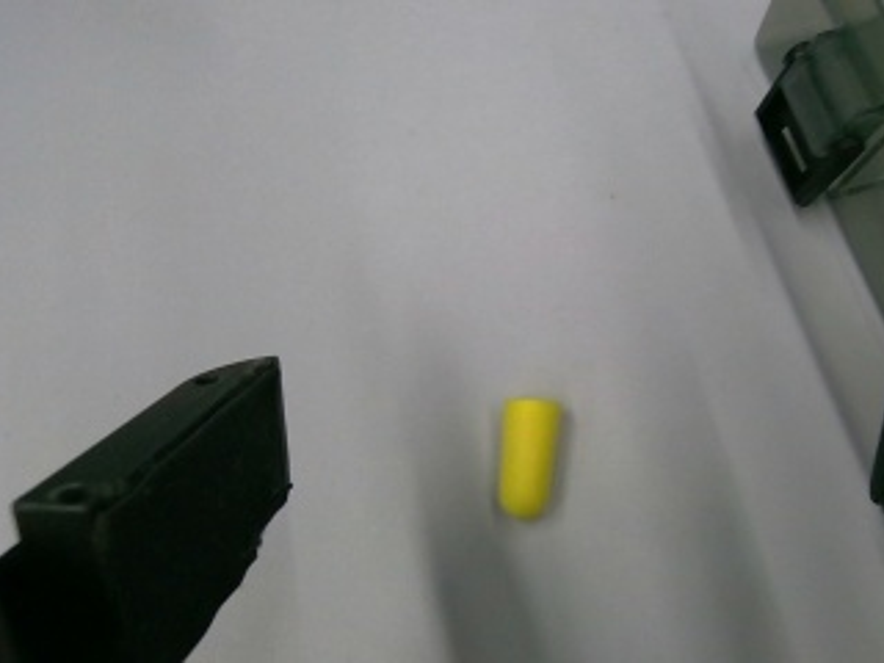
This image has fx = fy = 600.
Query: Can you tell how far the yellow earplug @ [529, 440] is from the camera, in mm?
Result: 122 mm
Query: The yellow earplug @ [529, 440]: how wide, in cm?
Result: 1.1 cm
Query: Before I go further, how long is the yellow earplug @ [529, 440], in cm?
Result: 2.4 cm
